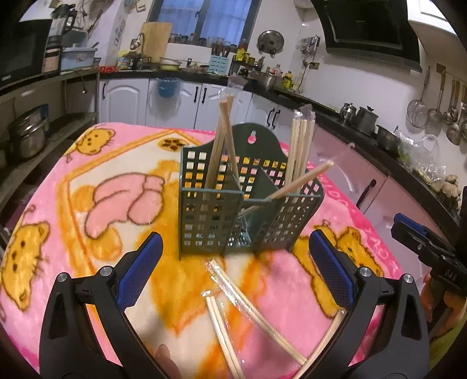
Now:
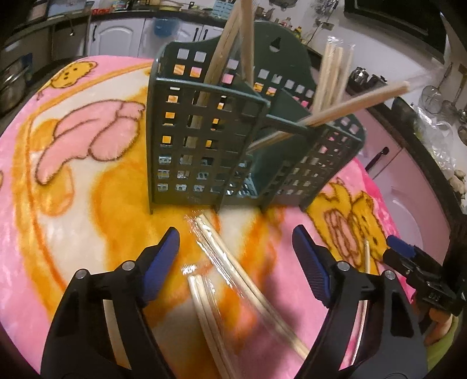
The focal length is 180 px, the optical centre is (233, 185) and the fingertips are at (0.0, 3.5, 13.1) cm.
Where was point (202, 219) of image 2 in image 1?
[213, 262]
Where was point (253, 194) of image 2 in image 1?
[248, 243]
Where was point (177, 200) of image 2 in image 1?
[196, 251]
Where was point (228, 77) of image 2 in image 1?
[222, 167]
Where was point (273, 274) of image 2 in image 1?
[265, 297]
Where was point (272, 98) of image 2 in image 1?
[255, 176]
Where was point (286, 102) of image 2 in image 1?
[263, 179]
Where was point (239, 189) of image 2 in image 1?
[237, 241]
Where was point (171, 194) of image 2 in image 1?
[192, 247]
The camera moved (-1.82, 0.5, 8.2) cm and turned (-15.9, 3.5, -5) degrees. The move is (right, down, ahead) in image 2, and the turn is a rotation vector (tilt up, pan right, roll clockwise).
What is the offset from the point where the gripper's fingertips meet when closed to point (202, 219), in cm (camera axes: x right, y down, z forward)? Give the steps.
Match in image 1: (213, 262)
Lens distortion: too large to triangulate
Depth ~ 14.7 cm
Right of the camera = (x - centre x) * depth / focal length = (202 - 233) * 14.7 / 180 = -2.5 cm
Down from the camera = (y - centre y) * depth / focal length = (219 - 185) * 14.7 / 180 = 2.8 cm
Offset = (right, down, depth) - fingertips = (-2.5, 2.8, 14.7) - (0.0, 3.5, 13.1) = (-2.5, -0.7, 1.6) cm
If I closed now, would that point be between the fingertips? no
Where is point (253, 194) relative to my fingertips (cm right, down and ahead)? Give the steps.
Match in image 1: (248, 243)
Lens distortion: small
With the camera's turn undone = (248, 243) rotated by (15.9, -3.5, 5) degrees = (234, 192)
Parallax in x = 234 - 253 = -19 px
Pixels from centre = 234 - 233 = 1 px
Depth = (focal length * move right - pixels from centre * move ahead) / parallax = (180 * (-1.82) - 1 * 8.2) / (-19) = (-327.6 - 8.2) / (-19) = -335.8 / (-19) = 17.7 cm
Right of the camera = (x - centre x) * depth / focal length = (253 - 233) * 17.7 / 180 = 2.0 cm
Down from the camera = (y - centre y) * depth / focal length = (194 - 185) * 17.7 / 180 = 0.9 cm
Offset = (right, down, depth) - fingertips = (2.0, 0.9, 17.7) - (0.0, 3.5, 13.1) = (2.0, -2.6, 4.6) cm
If I closed now, would that point be between the fingertips? no
